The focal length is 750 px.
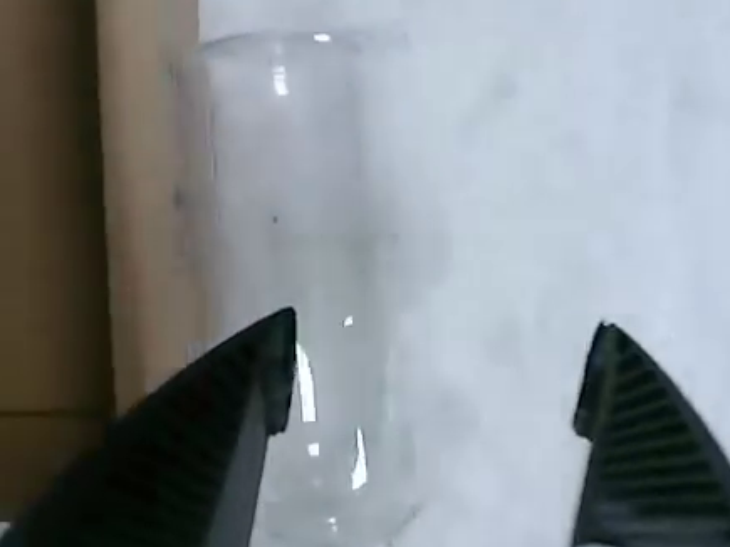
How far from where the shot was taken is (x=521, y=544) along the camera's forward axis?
0.175 metres

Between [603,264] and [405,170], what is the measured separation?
0.162 ft

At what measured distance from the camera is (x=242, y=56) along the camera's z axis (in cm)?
16.9

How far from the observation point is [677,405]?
111 millimetres

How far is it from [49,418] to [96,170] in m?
0.057

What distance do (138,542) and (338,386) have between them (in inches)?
3.51

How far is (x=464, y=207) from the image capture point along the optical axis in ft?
0.559

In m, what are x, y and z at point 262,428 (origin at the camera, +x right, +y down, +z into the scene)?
(-0.017, 0.025, 0.123)

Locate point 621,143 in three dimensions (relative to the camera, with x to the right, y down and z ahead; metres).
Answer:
(0.057, -0.029, 0.168)

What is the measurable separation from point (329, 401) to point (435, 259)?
41mm

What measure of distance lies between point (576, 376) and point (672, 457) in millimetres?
73

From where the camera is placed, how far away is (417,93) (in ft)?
0.553

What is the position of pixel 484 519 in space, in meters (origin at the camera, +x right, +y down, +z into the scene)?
(0.027, 0.056, 0.175)

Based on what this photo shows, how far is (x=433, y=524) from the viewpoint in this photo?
0.175m

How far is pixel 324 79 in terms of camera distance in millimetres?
169

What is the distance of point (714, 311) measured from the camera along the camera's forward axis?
0.170 metres

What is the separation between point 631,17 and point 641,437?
0.103 meters

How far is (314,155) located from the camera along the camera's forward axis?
0.557 feet
